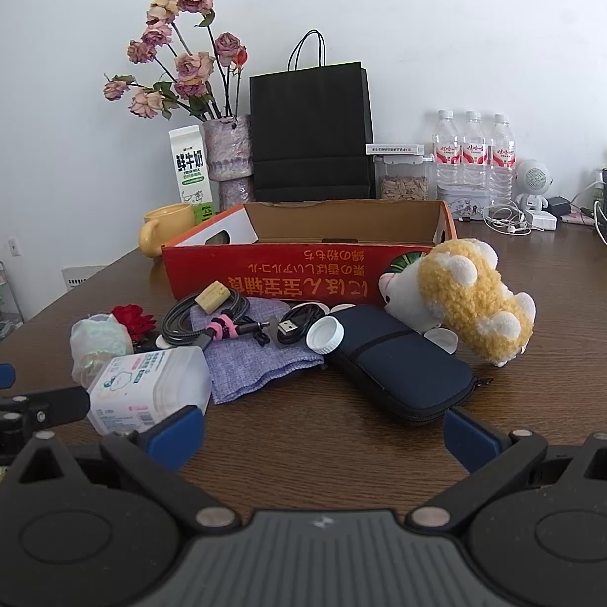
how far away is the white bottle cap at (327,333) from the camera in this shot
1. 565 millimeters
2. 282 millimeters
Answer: 2.
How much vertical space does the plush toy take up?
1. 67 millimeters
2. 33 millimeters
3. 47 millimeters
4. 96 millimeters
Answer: 4.
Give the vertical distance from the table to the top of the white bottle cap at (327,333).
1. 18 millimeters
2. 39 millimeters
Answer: 2.
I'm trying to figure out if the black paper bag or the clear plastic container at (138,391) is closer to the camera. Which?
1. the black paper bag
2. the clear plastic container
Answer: 2.
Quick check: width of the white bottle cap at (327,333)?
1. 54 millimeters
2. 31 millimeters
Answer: 2.
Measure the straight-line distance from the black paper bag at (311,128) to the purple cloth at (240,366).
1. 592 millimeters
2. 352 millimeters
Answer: 1.
